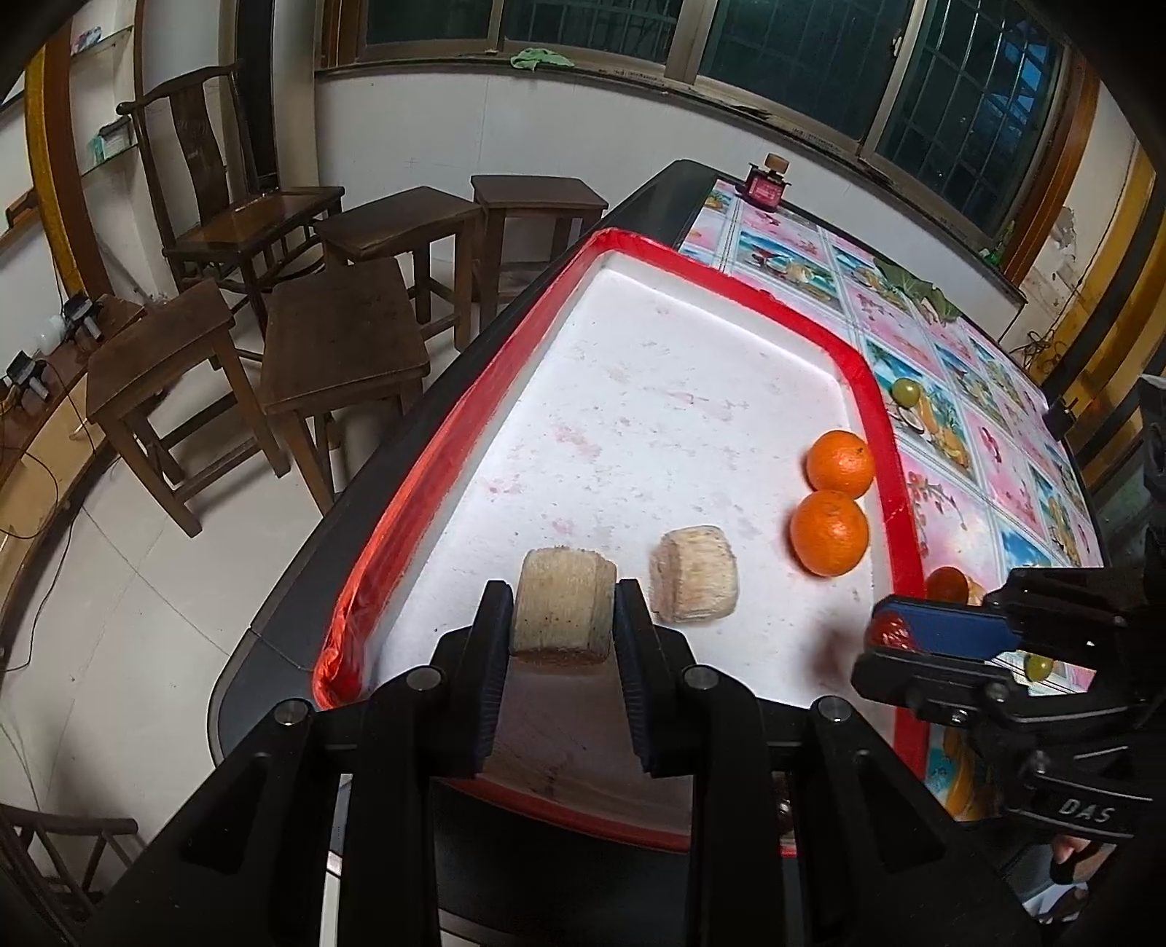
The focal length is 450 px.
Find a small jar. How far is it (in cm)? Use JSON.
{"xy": [763, 189], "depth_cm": 50.8}
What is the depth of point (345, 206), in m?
1.53
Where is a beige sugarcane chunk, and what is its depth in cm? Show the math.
Pixel: (694, 564)
Opposite edges: (689, 527), (696, 620)
Size in pixels = √((696 - 689)² + (620 - 527)²) = 93 px
Real size ≈ 3.0 cm
Distance from the camera = focal length × real size / size in pixels = 450 × 3.0 / 93 = 14.5 cm
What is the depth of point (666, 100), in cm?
95.8
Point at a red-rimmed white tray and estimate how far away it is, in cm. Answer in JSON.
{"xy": [657, 395], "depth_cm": 21.6}
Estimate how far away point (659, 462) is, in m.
0.19
